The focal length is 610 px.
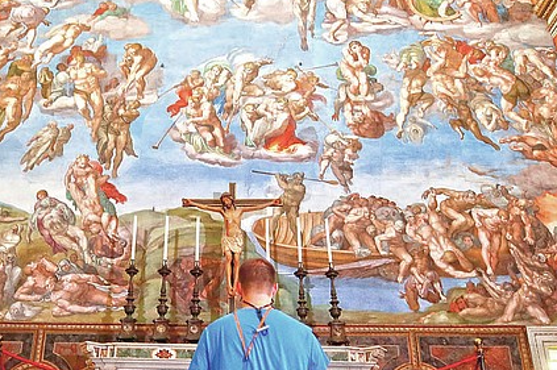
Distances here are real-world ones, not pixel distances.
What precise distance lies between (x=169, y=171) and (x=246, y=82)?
92.0 inches

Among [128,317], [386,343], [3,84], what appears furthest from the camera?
[3,84]

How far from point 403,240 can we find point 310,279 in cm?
162

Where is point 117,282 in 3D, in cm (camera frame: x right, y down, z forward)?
(-251, 152, 908)

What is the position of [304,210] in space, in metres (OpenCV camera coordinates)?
(0.38, 0.42, 9.88)

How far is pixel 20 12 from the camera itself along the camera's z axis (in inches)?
458

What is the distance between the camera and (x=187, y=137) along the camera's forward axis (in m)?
10.5

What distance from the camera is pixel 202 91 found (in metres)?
11.0

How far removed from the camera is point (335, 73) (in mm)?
11459

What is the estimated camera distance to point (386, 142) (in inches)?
419

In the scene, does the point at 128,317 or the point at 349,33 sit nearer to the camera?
the point at 128,317

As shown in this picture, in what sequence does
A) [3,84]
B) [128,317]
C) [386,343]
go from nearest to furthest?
[128,317] → [386,343] → [3,84]

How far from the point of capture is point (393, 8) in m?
12.3

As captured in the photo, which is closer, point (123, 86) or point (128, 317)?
point (128, 317)

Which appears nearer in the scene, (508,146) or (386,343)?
(386,343)

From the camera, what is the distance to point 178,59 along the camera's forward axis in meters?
11.4

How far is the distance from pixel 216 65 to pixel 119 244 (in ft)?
13.0

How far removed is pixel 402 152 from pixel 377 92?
131cm

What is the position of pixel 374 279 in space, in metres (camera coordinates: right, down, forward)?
(1.41, 1.45, 9.31)

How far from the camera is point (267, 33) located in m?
11.9

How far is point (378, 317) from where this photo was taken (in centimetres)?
901

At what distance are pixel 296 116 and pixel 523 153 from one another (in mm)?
3780

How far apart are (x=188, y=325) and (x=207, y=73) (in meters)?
5.61
